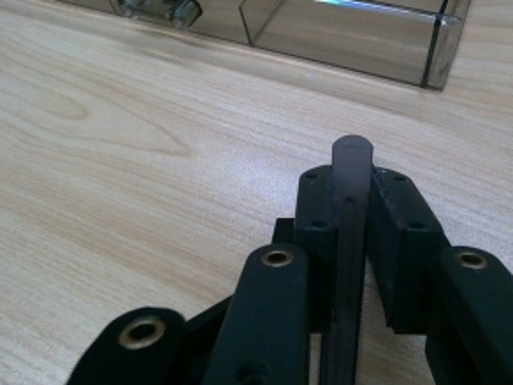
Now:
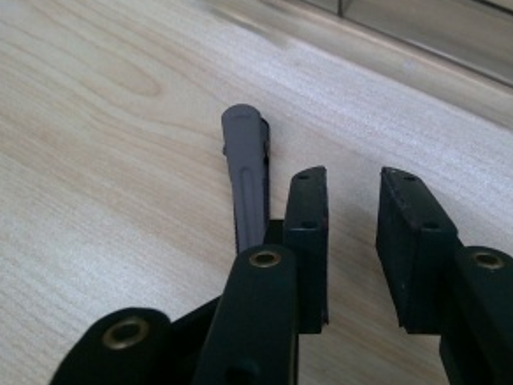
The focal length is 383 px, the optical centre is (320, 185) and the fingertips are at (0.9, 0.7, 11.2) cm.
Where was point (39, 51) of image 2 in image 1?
out of view
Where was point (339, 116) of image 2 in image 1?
[254, 121]
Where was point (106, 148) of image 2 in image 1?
[26, 164]
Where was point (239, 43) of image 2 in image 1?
[162, 72]
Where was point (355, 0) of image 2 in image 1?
[264, 34]
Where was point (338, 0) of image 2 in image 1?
[246, 34]
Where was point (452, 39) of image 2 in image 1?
[348, 52]
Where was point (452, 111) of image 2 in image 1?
[351, 106]
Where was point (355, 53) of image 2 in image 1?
[263, 70]
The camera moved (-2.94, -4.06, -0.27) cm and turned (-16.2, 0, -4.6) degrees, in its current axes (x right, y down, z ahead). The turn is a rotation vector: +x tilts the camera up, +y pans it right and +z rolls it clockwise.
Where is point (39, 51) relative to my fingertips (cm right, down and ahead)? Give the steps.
Same point in image 1: out of view, so can't triangulate
Depth ~ 14.0 cm
Right of the camera ~ -10.4 cm
Down from the camera ~ -5.0 cm
Offset = (right, down, depth) - fingertips = (-10.4, -5.0, 14.0) - (0.9, 0.7, 11.2) = (-11.3, -5.7, 2.8) cm
Between the fingers? no
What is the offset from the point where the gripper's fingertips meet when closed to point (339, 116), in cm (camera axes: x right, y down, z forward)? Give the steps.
Same point in image 1: (254, 121)
Lens distortion: small
Without the rotation = (254, 121) rotated by (16.2, 0, 4.6) degrees = (258, -5)
Parallax in y = -5 - 116 = -121 px
Pixels from centre = -5 - 185 = -190 px
Depth = (focal length * move down - pixels from centre * move ahead) / parallax = (383 * (-4.06) - (-190) * (-0.27)) / (-121) = (-1554.98 - 51.3) / (-121) = -1606.28 / (-121) = 13.3 cm
Right of the camera = (x - centre x) * depth / focal length = (339 - 320) * 13.3 / 383 = 0.7 cm
Down from the camera = (y - centre y) * depth / focal length = (116 - 185) * 13.3 / 383 = -2.4 cm
Offset = (right, down, depth) - fingertips = (0.7, -2.4, 13.3) - (0.9, 0.7, 11.2) = (-0.2, -3.1, 2.1) cm
Between the fingers? no
